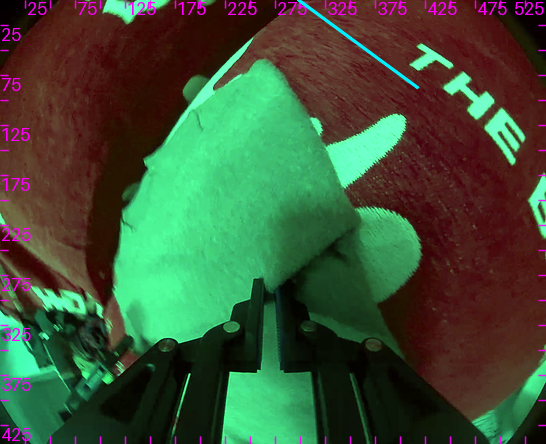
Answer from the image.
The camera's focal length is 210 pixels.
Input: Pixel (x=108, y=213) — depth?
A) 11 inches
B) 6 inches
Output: A) 11 inches
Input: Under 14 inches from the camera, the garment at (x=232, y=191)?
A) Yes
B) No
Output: A) Yes
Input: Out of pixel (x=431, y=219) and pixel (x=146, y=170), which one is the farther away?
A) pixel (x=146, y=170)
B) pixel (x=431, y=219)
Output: A) pixel (x=146, y=170)
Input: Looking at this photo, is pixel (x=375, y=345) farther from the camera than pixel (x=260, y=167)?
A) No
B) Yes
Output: A) No
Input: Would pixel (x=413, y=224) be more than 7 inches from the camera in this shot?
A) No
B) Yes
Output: A) No
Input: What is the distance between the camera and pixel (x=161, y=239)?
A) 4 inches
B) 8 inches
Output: B) 8 inches
